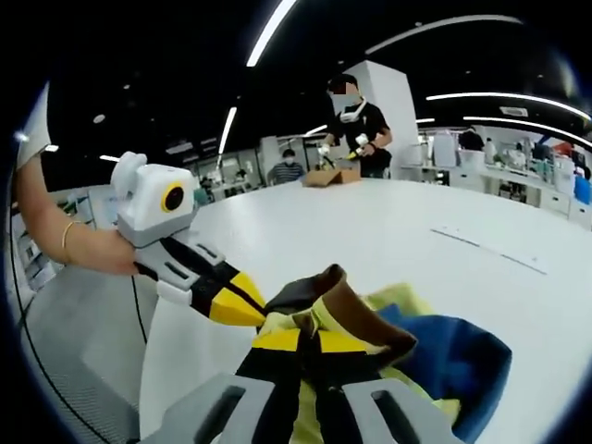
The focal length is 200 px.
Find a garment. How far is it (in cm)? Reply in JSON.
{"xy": [284, 173], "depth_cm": 288.0}
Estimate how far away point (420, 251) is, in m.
0.291
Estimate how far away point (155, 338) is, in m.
0.199
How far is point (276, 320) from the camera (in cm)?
12.7
